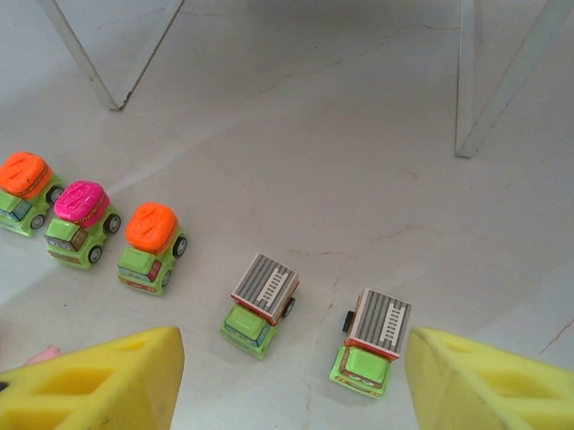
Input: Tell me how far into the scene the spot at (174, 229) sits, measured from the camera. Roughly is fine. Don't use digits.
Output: two hundred twenty-nine millimetres
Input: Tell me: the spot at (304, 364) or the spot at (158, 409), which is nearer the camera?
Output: the spot at (158, 409)
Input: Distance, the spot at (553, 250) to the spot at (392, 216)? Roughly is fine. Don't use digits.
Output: one hundred five millimetres
